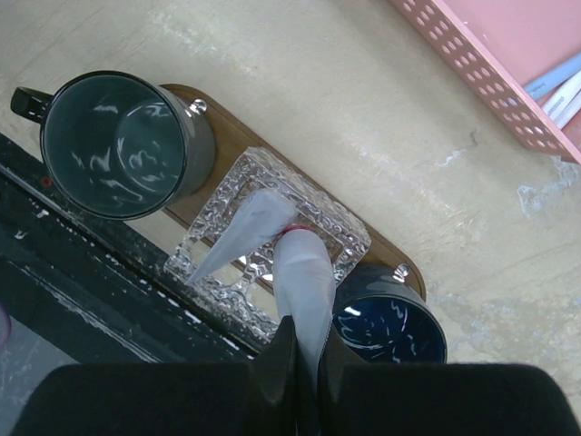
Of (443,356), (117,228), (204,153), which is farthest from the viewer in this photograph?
(117,228)

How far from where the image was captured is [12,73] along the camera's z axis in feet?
1.17

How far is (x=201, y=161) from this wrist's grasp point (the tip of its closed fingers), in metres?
0.17

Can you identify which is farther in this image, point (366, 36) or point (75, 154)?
point (366, 36)

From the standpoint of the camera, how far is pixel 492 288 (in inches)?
14.10

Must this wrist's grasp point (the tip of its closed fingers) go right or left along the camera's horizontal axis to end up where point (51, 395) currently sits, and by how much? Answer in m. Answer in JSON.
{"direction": "left", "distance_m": 0.027}

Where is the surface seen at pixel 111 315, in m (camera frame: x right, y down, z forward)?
(-0.173, 0.094, 0.389)

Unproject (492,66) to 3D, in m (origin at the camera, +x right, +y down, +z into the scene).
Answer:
(0.131, -0.098, 0.248)

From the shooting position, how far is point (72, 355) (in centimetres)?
39.7

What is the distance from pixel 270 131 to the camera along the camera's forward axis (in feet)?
1.14

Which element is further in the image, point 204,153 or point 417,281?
point 417,281

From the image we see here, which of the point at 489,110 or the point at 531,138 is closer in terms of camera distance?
the point at 531,138

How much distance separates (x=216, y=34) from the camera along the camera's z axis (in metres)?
0.34

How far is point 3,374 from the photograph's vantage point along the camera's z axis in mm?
406

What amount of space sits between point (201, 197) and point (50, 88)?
0.17m

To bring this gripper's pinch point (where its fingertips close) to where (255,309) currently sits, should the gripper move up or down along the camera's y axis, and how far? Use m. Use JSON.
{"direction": "down", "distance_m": 0.024}

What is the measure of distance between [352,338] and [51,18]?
1.190 ft

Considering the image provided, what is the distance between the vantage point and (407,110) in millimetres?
336

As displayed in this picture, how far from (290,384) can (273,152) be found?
0.858ft

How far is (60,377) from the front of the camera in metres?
0.04

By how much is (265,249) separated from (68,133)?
0.15m

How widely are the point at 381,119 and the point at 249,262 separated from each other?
0.17 m

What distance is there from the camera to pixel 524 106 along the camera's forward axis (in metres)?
0.26

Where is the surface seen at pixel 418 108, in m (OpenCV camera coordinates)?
(0.110, -0.094, 0.334)

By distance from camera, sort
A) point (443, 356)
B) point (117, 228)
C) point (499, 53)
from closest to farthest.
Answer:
point (443, 356) < point (499, 53) < point (117, 228)

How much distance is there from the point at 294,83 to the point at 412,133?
0.11 m

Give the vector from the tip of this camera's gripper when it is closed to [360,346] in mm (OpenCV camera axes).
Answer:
(46, 58, 143)
